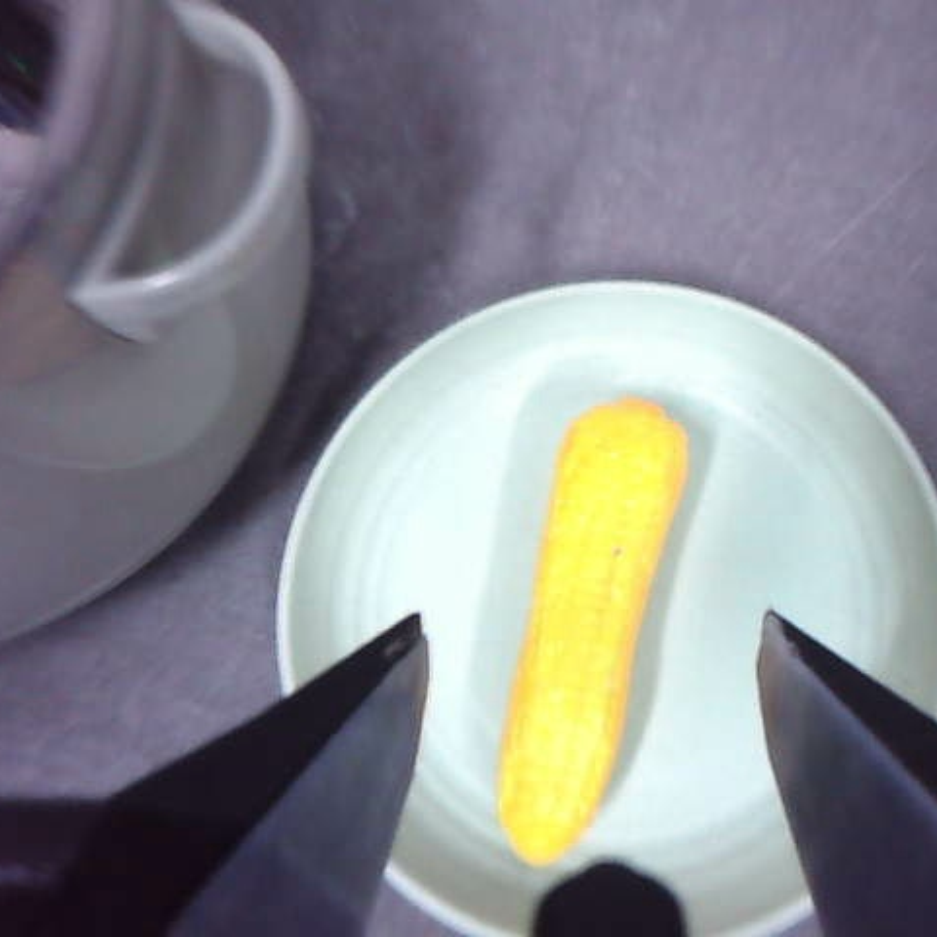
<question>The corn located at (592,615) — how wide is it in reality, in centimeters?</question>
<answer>Approximately 3.0 cm</answer>
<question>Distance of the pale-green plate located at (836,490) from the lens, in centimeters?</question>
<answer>Approximately 27.9 cm</answer>
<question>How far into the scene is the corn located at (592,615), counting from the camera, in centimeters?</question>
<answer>Approximately 24.2 cm</answer>
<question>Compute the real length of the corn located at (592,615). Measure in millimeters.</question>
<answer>Approximately 131 mm</answer>
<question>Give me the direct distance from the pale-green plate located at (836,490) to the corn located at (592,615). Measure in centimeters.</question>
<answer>Approximately 9.2 cm</answer>
